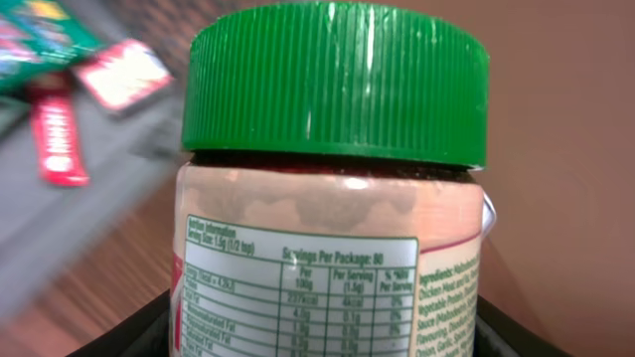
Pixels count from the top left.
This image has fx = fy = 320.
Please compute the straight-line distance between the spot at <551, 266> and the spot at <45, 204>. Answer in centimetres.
About 92.1cm apart.

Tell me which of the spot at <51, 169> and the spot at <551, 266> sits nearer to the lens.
Should be the spot at <51, 169>.

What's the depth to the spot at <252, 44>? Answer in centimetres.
The spot at <252, 44> sits about 5.5cm away.

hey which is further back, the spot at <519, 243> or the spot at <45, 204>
Farther: the spot at <519, 243>

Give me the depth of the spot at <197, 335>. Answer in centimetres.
Around 6.0cm.

